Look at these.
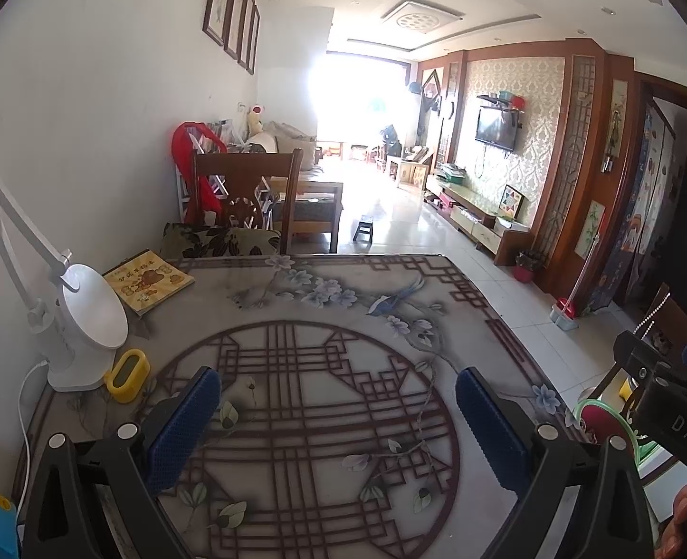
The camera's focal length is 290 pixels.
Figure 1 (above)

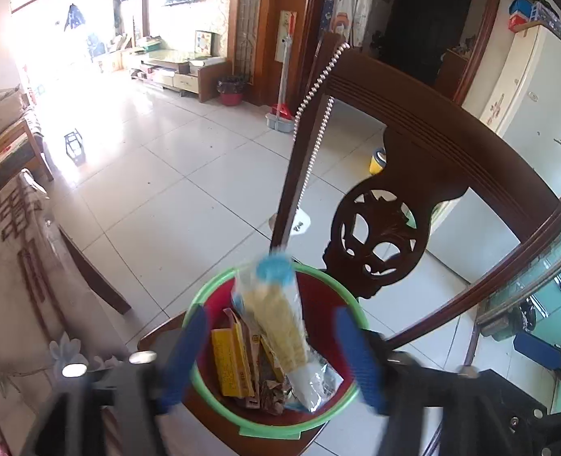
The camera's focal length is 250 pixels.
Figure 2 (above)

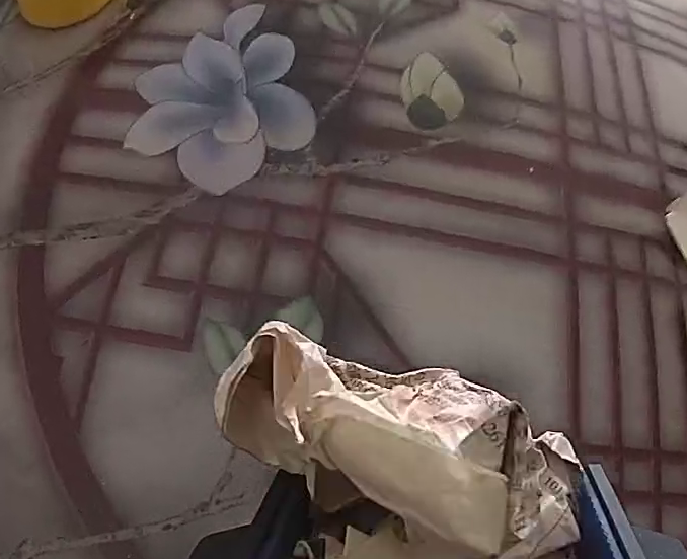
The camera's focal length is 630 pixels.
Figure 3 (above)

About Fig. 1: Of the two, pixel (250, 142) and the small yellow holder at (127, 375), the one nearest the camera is the small yellow holder at (127, 375).
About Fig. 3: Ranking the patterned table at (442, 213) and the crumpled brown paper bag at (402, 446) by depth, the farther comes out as the patterned table.
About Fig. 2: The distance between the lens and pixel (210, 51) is 205 centimeters.
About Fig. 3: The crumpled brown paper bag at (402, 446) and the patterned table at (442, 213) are 13 centimeters apart.
